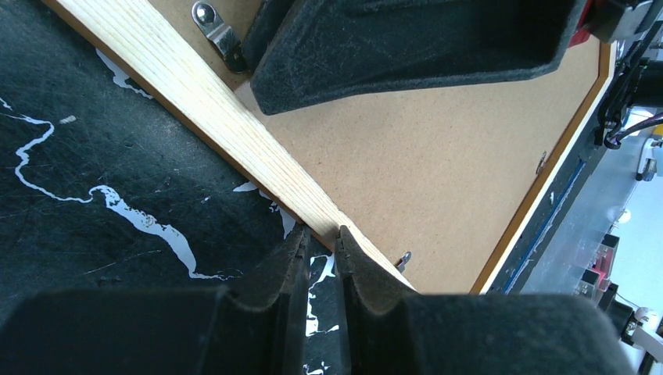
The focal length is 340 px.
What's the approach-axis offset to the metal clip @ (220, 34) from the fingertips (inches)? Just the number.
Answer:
0.8
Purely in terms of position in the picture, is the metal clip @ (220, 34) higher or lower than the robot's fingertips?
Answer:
higher
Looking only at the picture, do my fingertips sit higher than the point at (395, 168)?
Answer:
no
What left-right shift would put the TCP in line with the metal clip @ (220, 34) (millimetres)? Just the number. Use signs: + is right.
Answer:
-30
